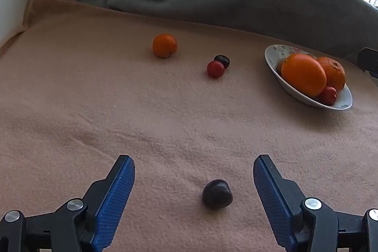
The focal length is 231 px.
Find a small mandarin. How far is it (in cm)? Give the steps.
Position in the image: (164, 45)
Endpoints: (152, 46), (177, 46)
Span in pixels = 177 - 152 = 25 px
Physical span: about 3.8 cm
Depth = focal length * physical span / span in pixels = 231 * 3.8 / 25 = 35.1 cm
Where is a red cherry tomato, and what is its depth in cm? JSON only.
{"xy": [215, 69], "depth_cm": 32.6}
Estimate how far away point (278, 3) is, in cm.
41.4
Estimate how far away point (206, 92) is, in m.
0.303
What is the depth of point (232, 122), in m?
0.272
